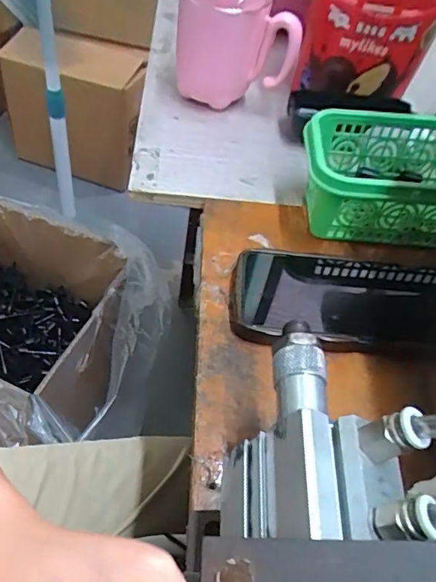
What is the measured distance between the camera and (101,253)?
780mm

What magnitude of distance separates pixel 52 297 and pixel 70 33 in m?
0.99

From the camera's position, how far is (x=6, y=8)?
6.106 feet

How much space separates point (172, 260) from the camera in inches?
58.59

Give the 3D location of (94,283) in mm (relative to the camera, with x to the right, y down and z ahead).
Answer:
(-223, 0, 835)

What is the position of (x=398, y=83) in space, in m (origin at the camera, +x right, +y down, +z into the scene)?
(0.152, -0.169, 0.528)

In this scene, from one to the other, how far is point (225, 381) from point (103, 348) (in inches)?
16.30

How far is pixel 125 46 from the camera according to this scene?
4.836ft

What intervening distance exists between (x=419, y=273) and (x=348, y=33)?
21.9cm

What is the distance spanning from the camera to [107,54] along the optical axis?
149.7cm

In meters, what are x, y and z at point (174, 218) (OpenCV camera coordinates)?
(-0.147, -0.176, 1.471)

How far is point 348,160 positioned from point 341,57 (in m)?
0.12

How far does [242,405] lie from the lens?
0.28m

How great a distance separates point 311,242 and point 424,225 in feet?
0.26

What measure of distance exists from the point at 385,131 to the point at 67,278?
584 millimetres

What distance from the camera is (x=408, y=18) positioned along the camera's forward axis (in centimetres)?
48.4

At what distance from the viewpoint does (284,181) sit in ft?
1.51

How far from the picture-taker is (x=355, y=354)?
0.33 metres
